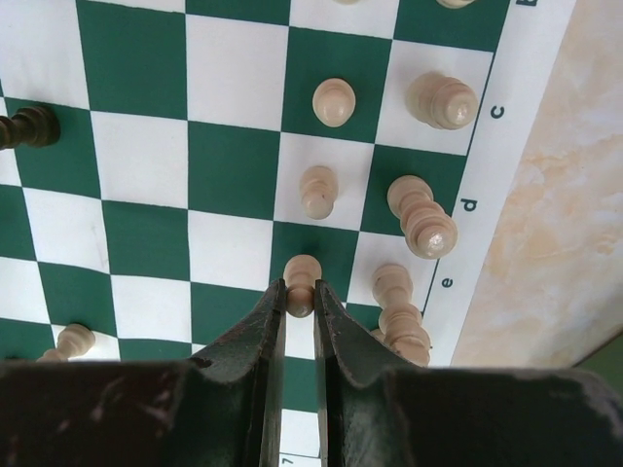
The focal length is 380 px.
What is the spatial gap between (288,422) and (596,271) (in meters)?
0.172

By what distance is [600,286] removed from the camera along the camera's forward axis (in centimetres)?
17.0

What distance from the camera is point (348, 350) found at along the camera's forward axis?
0.082m

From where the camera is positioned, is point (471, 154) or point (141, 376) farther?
point (471, 154)

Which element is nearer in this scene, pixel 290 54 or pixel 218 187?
pixel 290 54

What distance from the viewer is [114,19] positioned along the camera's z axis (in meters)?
0.135

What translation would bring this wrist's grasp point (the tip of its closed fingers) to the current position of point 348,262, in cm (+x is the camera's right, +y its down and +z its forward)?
(2.0, -0.9, 2.1)

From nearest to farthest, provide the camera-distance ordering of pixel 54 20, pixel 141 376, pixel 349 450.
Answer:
pixel 141 376
pixel 349 450
pixel 54 20

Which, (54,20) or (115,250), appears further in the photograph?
(115,250)

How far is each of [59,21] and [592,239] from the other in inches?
8.94

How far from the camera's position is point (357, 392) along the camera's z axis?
4.3 centimetres

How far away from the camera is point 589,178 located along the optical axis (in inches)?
5.94

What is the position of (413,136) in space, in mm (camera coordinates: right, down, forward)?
(39, -39, 147)

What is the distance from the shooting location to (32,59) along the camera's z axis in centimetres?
14.2

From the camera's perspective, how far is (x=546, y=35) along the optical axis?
0.131 m

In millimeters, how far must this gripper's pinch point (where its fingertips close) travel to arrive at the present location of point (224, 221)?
46

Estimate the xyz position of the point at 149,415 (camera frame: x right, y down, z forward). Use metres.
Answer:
(-0.013, 0.015, 0.031)

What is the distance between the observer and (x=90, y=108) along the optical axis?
148mm

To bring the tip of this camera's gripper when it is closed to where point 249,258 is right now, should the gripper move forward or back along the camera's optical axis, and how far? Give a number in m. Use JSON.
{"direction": "forward", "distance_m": 0.023}

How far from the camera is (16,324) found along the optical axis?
0.642 ft

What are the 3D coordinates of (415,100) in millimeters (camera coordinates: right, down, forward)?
(37, -48, 134)

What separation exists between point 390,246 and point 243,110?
0.271ft

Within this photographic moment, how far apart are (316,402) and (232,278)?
0.086 meters

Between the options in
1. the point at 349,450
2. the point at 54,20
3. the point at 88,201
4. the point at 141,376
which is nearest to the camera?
the point at 141,376

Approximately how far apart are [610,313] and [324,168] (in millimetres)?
150

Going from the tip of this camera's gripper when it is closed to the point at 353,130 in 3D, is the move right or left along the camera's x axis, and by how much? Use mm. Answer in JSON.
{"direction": "right", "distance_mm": 20}
